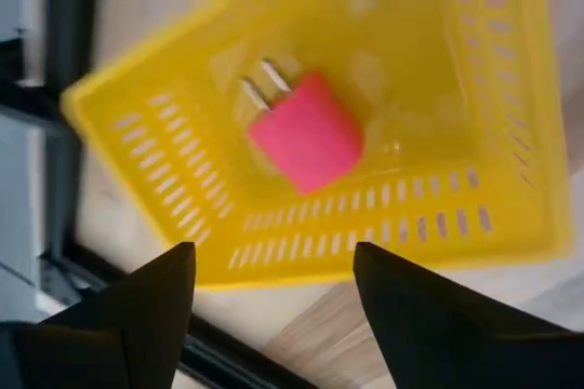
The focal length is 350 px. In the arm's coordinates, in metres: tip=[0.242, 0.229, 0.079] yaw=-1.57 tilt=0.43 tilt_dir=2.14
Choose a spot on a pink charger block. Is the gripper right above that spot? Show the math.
Pink charger block: at (306, 134)
Where the gripper would land: (319, 167)
Offset right in the picture ≈ -0.008 m
Offset up in the picture ≈ 0.015 m
Picture right, in the arm's axes = (cos(yaw), sin(yaw)) = (cos(-1.57), sin(-1.57)) = (0.001, -1.000)
Picture up, in the arm's axes = (-sin(yaw), cos(yaw)) = (1.000, 0.001)
Move = offset right * picture right + offset up * picture up = -0.008 * (0.001, -1.000) + 0.015 * (1.000, 0.001) = (0.015, 0.008) m
New position = tip + move = (0.242, 0.229) + (0.015, 0.008) = (0.257, 0.237) m
Length of the move = sqrt(0.015^2 + 0.008^2) = 0.017 m
Lined up (within 0.02 m)? 0.017 < 0.02, so yes
